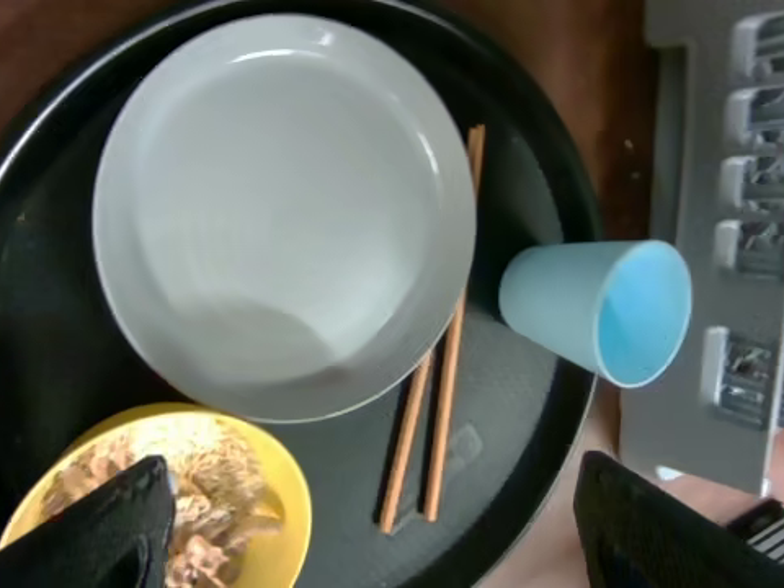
To get the round black tray at pixel (38, 369) more centred, should the arm rotate the camera a bit right?
=> no
If you cut the photo in half but wanted to keep the cup, which half would you throw away, right or left?
=> left
Which side of the cup do I nudge, left or right, so it ends up farther from the middle of the image?
=> left
